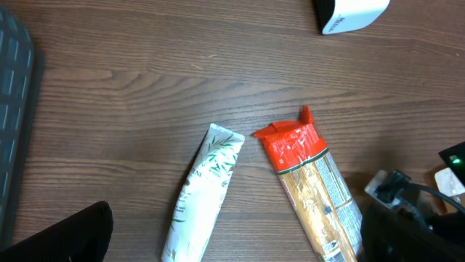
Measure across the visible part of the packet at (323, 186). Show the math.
Actual size ≈ 8.4 cm
Opposite edges: (291, 204), (341, 177)
Size in pixels = √((341 − 291)² + (204 − 177)²) = 57 px
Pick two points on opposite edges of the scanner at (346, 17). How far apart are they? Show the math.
Actual size ≈ 8.9 cm
Opposite edges: (316, 17), (377, 17)
Size in pixels = 377 − 316 = 61 px
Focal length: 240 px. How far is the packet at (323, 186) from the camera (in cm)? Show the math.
Distance = focal length × actual size ÷ size in pixels = 240 × 8.4 ÷ 57 = 35.4 cm
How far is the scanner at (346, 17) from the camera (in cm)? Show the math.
Distance = focal length × actual size ÷ size in pixels = 240 × 8.9 ÷ 61 = 35.0 cm
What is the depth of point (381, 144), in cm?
38.5
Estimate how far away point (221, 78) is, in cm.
34.7
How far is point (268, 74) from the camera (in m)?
0.359
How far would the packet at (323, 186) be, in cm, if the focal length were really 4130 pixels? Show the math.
Distance = focal length × actual size ÷ size in pixels = 4130 × 8.4 ÷ 57 = 608.6 cm
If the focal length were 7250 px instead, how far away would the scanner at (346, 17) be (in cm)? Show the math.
Distance = focal length × actual size ÷ size in pixels = 7250 × 8.9 ÷ 61 = 1057.8 cm
